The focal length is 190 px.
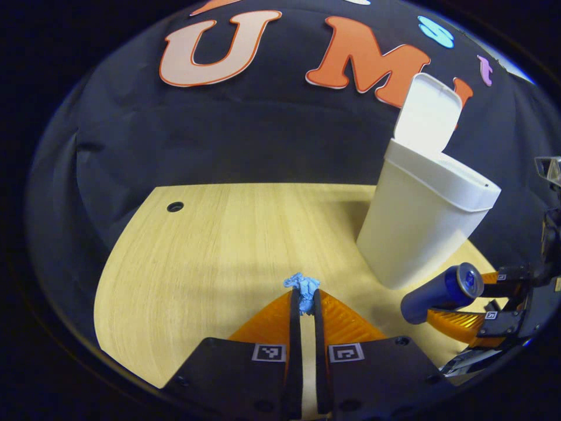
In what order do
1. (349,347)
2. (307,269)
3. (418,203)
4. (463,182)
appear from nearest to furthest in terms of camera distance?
(349,347) < (463,182) < (418,203) < (307,269)

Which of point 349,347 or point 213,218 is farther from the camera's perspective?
point 213,218

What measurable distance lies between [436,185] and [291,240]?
313 mm

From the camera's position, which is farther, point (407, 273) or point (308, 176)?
point (308, 176)

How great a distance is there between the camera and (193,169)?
1.726ft

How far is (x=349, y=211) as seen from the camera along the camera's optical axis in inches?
19.78

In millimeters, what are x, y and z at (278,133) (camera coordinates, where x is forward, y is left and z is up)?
(472, 11, 238)

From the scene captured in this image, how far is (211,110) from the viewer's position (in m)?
0.39

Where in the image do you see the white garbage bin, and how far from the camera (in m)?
(423,225), 0.208 m

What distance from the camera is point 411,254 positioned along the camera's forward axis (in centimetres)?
23.6

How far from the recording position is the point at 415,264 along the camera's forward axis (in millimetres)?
238

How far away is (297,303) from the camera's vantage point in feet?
0.36

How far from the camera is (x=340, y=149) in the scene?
0.53 metres

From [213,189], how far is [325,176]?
368mm

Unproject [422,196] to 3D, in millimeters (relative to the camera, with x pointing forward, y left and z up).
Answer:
(206, -196, 24)

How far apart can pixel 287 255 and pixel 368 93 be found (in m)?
0.52

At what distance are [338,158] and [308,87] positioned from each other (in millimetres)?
274

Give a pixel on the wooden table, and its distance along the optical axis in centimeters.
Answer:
[206, 245], 38.2 centimeters

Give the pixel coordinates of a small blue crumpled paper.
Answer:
[302, 285]

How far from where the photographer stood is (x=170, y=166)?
499 mm
